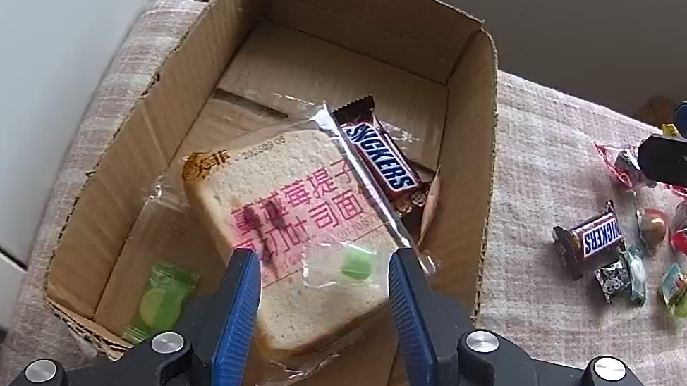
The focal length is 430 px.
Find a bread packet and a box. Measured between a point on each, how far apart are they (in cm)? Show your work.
Bread packet: pixel (288, 194), depth ~ 20.0 cm
Box: pixel (295, 32), depth ~ 31.5 cm
Difference in the image plane ~ 10.8 cm
Depth difference = 31.5 - 20.0 = 11.5 cm
Distance = sqrt(difference in the image plane**2 + depth difference**2) = sqrt(10.8**2 + 11.5**2) = 15.8 cm
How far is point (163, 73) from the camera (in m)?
0.206
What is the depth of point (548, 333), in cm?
23.0
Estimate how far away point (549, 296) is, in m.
0.244
